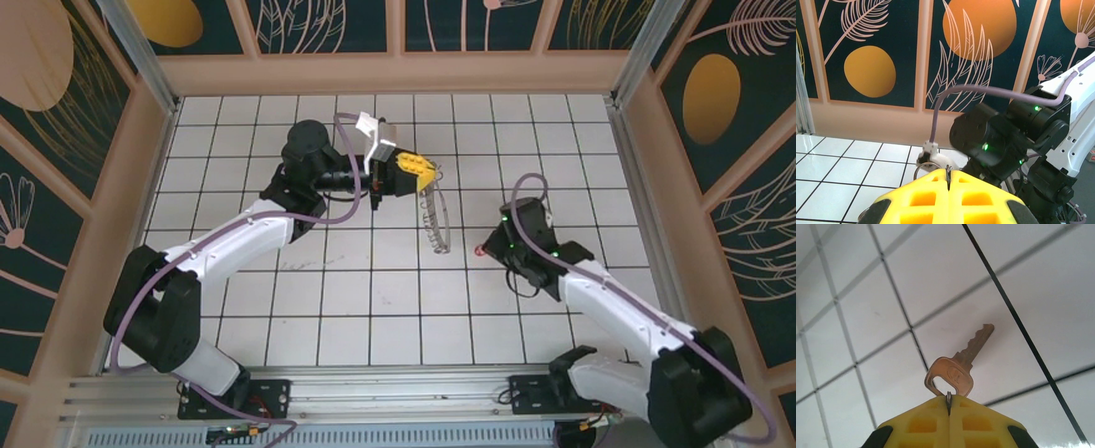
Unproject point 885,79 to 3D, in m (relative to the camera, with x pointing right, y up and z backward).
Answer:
(-0.208, 0.119, -0.648)

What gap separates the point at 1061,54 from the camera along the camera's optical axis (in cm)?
61.7

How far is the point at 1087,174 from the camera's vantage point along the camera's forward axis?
0.62m

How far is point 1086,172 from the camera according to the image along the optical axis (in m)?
0.63

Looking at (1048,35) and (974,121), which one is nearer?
(974,121)

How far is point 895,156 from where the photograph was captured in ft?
1.96

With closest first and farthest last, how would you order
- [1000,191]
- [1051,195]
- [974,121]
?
[1000,191] → [974,121] → [1051,195]

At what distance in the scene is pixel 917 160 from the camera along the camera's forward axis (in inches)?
12.57

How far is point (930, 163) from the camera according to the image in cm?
30.6

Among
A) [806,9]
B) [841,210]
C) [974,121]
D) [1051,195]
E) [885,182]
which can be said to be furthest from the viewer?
[806,9]

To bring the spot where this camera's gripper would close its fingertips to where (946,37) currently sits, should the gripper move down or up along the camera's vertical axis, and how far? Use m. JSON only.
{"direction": "up", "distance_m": 0.277}

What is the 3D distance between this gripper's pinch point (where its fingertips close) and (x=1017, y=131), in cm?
17.6

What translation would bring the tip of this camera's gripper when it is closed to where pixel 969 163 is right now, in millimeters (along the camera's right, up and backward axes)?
(38, -45, -196)

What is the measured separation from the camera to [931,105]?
69.0cm

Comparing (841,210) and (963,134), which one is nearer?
(963,134)

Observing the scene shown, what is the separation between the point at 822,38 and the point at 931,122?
1.497ft

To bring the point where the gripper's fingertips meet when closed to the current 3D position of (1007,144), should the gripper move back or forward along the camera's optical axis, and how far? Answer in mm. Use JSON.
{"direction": "forward", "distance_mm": 150}

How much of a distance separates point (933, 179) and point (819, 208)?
462 mm

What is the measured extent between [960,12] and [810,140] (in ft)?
2.11

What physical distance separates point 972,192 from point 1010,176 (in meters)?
0.56

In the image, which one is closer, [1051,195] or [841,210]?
[1051,195]

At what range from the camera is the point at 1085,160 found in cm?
70.0

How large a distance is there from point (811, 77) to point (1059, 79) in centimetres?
74.1

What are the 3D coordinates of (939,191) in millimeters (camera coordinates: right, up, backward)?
(-2, -30, -69)

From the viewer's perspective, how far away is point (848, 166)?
1.734 feet

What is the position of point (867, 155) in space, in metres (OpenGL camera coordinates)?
(-0.243, -0.135, -0.582)

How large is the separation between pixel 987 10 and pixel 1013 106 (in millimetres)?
417
